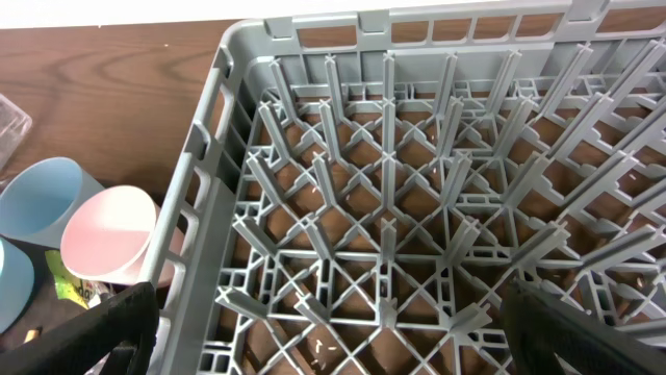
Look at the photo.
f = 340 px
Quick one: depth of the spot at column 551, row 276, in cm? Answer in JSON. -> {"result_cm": 27.0}
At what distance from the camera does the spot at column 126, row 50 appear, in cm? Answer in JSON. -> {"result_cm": 51.3}
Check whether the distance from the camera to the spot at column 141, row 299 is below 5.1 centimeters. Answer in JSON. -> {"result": false}
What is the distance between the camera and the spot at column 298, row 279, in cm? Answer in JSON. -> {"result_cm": 28.7}
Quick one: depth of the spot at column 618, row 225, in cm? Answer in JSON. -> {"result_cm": 27.9}
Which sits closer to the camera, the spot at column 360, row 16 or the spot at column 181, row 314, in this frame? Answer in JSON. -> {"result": "spot at column 181, row 314"}
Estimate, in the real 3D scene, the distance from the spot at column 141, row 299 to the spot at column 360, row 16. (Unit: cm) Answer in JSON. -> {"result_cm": 31.5}
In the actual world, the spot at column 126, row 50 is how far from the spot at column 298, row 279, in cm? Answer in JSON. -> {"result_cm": 46.2}
